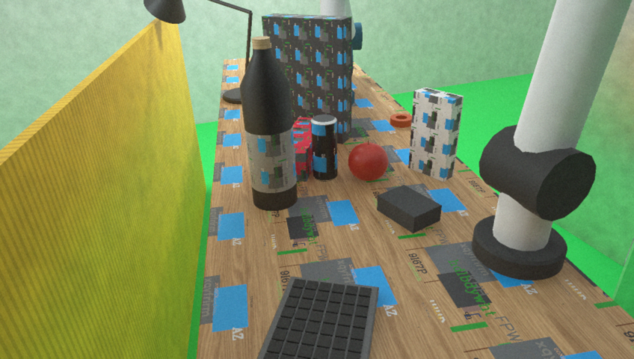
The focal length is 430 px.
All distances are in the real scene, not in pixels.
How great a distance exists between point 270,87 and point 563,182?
45.5 centimetres

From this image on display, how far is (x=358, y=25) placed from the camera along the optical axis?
1576 mm

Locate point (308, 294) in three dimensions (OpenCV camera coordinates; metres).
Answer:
(-0.012, 0.159, 0.601)

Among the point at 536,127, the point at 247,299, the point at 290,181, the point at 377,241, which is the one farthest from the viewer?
the point at 290,181

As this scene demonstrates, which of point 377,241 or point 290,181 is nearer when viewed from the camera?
point 377,241

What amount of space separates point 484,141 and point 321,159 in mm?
2107

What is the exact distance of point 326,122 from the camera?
2.831 ft

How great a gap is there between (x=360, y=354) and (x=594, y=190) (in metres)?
1.576

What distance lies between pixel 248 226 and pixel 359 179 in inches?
10.34

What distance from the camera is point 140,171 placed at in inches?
41.10

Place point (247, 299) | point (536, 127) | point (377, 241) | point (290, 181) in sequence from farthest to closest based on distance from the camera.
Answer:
point (290, 181) > point (377, 241) > point (247, 299) > point (536, 127)

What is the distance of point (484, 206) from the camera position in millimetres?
819

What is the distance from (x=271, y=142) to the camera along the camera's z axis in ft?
2.500

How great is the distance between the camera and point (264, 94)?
2.366 feet

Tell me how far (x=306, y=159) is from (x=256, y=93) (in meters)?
0.232

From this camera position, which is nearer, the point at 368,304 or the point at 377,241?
the point at 368,304

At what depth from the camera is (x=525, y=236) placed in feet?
2.063

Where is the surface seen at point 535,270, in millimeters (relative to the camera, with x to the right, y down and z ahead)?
(312, 130, 621)

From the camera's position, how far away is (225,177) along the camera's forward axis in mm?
958

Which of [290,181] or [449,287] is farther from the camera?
[290,181]

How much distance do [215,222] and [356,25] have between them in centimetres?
105.4

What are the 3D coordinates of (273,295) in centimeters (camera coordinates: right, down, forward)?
(-6.3, 16.6, 62.7)

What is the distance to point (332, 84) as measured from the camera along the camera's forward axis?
1038 mm
